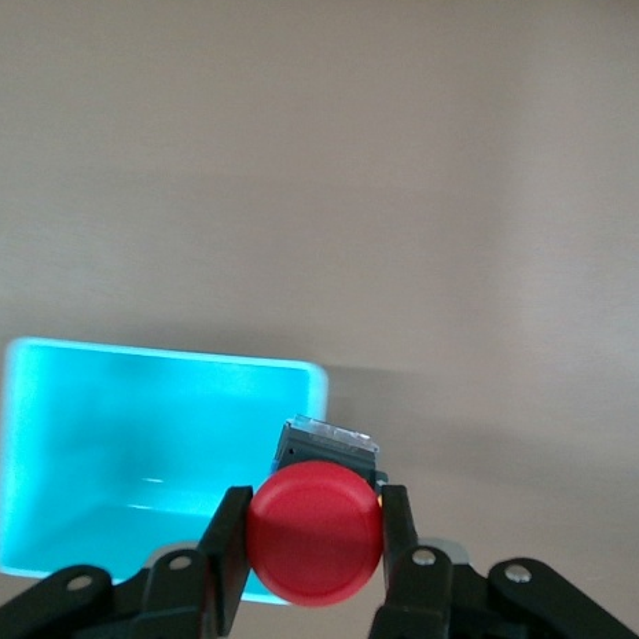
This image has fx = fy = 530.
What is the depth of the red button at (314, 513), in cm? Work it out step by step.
Actual size ≈ 3.7 cm
Edges: (314, 462), (314, 605)
Size in pixels = 605 − 462 = 143 px
Depth = focal length × actual size ÷ size in pixels = 530 × 3.7 ÷ 143 = 13.7 cm
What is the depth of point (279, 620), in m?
0.30
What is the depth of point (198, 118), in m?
0.31
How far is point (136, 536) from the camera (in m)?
0.28
